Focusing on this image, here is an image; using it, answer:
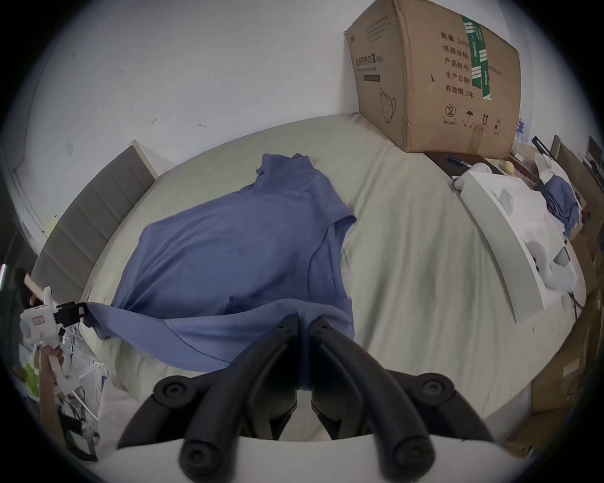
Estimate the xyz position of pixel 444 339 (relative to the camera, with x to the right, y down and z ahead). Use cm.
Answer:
(16.8, 11.6, 14.6)

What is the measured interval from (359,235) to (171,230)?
466 mm

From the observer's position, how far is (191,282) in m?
0.28

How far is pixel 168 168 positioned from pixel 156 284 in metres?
1.22

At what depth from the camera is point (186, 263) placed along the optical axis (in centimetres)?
31.8

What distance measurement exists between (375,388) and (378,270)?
0.20 m

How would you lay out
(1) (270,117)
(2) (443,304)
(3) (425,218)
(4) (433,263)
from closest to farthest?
(2) (443,304) → (4) (433,263) → (3) (425,218) → (1) (270,117)

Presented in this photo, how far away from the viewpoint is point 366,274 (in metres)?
0.23

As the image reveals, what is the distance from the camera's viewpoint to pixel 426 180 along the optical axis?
0.32m

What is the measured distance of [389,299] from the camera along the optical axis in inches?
7.80

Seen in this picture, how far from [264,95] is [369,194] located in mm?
898

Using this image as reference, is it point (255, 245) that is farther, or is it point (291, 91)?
point (291, 91)

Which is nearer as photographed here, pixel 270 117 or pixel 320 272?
pixel 320 272

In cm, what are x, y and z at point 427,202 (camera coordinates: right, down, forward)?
(24.3, -7.6, 28.4)

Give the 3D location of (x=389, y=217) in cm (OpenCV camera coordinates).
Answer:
(14.9, -4.2, 28.0)

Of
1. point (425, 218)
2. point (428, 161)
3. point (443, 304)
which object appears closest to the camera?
point (443, 304)

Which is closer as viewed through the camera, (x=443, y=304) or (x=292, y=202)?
(x=443, y=304)

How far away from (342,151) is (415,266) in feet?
1.30

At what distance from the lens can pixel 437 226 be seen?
24.6cm

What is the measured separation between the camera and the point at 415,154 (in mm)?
404

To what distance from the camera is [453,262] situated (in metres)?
0.20

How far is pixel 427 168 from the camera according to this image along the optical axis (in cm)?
35.4

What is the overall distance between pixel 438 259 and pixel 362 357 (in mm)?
232
